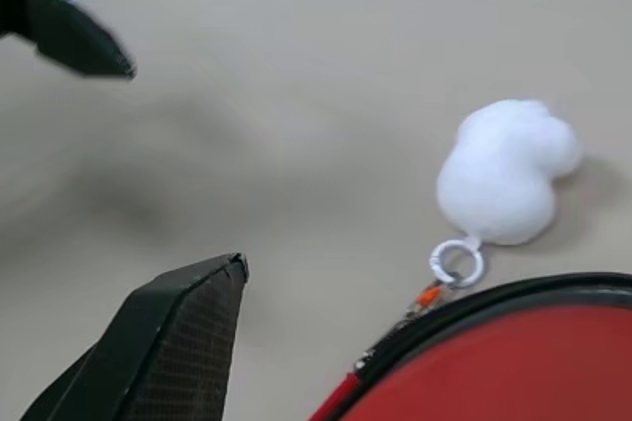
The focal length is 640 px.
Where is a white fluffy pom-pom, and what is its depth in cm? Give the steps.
Location: (495, 186)
Endpoints: (475, 238), (540, 102)
Span in the image = sqrt((540 - 475)^2 + (238 - 102)^2) = 151 px
True span: about 6.3 cm
Depth = focal length * true span / span in the image = 640 * 6.3 / 151 = 26.7 cm
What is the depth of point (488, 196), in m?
0.249
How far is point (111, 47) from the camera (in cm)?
24.3
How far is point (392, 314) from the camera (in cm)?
24.2
